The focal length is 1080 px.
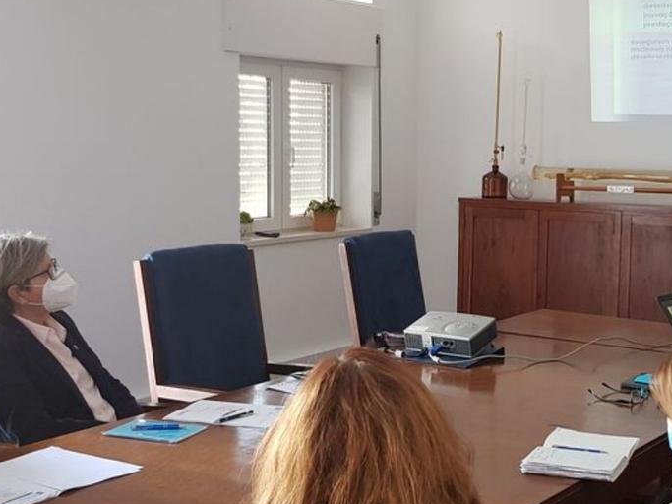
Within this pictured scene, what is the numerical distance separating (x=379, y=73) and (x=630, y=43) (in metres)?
1.52

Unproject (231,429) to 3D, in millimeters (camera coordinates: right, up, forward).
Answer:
(-246, -420, 2569)

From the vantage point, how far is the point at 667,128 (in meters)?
6.15

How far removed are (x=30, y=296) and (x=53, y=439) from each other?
1.97 ft

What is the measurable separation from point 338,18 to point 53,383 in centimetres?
394

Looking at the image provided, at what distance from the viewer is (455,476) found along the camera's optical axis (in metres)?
1.39

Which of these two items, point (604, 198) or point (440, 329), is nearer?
point (440, 329)

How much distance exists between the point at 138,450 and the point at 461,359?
1.19 m

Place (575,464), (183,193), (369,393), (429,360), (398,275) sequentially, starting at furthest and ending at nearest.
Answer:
(183,193)
(398,275)
(429,360)
(575,464)
(369,393)

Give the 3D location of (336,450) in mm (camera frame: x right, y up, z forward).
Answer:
(1, -248, 1353)

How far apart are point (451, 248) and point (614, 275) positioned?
4.38 ft

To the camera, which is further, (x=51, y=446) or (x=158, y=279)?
(x=158, y=279)

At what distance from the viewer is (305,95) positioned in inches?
259

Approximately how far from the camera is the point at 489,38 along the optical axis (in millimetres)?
6775

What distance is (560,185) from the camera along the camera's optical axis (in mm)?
6259

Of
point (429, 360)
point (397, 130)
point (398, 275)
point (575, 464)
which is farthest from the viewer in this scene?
point (397, 130)

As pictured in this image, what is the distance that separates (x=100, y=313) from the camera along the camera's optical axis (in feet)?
17.1

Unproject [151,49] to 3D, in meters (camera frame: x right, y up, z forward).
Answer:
(-0.90, 0.99, 5.32)

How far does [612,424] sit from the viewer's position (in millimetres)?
2622

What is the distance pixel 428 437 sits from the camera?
1.37m

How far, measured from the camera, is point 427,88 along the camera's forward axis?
279 inches

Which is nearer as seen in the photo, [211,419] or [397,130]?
[211,419]

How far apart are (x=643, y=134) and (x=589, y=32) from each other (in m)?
0.69
